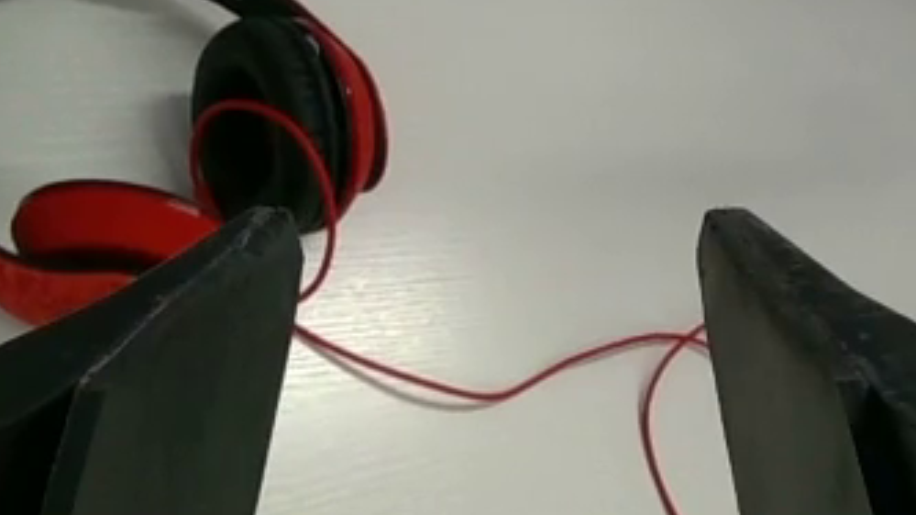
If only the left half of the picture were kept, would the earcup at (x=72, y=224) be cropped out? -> No.
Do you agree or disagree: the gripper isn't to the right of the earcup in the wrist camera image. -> Disagree.
